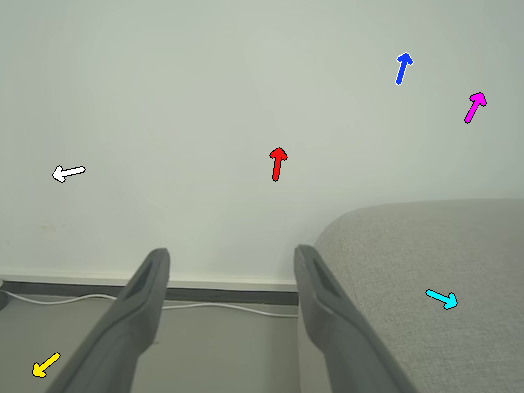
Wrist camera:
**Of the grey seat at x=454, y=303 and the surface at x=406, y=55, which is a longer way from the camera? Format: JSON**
{"result": "surface at x=406, y=55"}

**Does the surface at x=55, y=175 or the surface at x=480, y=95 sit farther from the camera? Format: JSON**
{"result": "surface at x=55, y=175"}

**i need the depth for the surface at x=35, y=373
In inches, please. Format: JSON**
{"result_in": 22.1}

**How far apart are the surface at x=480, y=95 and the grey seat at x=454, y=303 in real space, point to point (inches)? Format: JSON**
{"result_in": 15.4}

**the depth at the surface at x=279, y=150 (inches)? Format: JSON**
{"result_in": 22.3}

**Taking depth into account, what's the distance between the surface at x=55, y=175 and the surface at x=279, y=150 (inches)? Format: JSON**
{"result_in": 18.1}

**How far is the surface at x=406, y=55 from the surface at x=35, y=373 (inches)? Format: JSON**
{"result_in": 35.2}

